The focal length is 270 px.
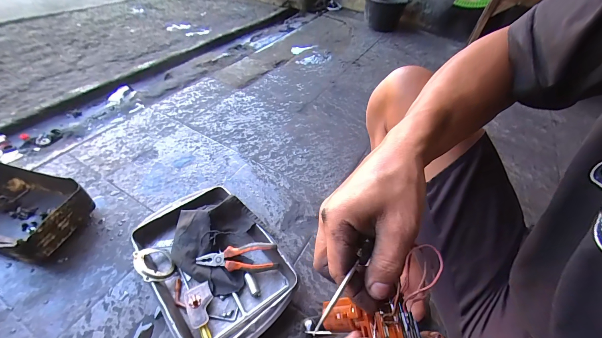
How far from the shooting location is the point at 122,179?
0.745 m

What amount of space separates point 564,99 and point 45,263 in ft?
3.003

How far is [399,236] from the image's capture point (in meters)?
0.193

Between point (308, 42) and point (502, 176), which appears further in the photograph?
point (308, 42)

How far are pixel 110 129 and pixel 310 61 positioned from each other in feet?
2.947

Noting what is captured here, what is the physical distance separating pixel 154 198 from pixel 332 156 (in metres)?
0.532

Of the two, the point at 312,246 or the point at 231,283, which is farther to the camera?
the point at 312,246

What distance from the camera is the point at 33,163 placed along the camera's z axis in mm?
812

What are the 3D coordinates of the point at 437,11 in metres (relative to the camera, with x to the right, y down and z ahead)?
(0.854, -0.984, 1.653)

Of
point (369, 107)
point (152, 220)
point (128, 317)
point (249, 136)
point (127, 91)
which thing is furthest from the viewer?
point (127, 91)

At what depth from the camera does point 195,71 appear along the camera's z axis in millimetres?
1217

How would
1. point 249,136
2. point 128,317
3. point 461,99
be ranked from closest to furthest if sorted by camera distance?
point 461,99 < point 128,317 < point 249,136

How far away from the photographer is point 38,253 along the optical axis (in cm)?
54.3

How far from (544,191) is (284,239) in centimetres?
78.9

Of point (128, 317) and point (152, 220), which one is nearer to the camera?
point (128, 317)

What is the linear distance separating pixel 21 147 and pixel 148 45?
80.0 centimetres

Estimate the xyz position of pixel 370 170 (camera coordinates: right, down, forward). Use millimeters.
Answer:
(56, 1, 216)

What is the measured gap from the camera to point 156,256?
59.7cm

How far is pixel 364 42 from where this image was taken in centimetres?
146.0

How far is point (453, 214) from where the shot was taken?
1.246 ft

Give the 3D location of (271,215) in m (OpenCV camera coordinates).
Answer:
(-0.079, 0.123, 0.702)

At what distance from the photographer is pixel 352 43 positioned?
1.473 m

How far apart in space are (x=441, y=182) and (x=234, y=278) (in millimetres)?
450
